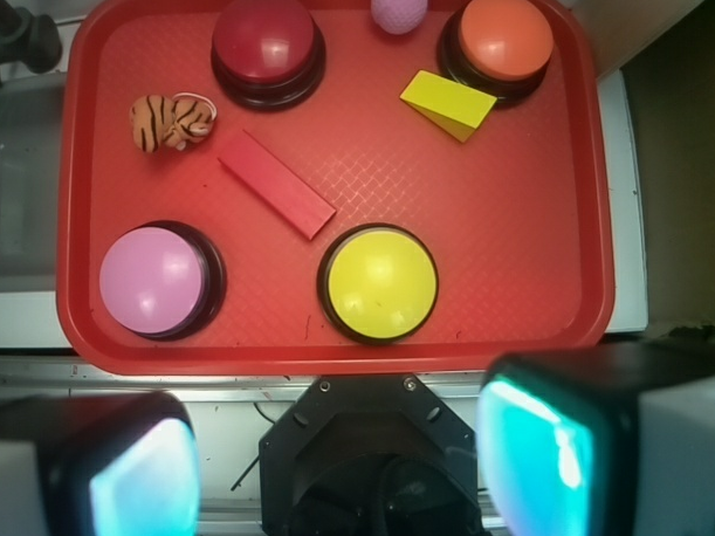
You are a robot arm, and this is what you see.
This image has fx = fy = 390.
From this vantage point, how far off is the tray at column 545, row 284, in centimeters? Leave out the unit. 29.7
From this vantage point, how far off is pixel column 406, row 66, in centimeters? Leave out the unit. 30.1
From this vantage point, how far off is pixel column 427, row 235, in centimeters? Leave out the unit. 29.3
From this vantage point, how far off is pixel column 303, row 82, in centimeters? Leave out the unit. 27.9
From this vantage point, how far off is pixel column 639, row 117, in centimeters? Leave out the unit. 31.3
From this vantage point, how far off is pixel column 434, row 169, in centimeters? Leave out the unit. 29.7
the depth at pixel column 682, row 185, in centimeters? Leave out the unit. 27.5
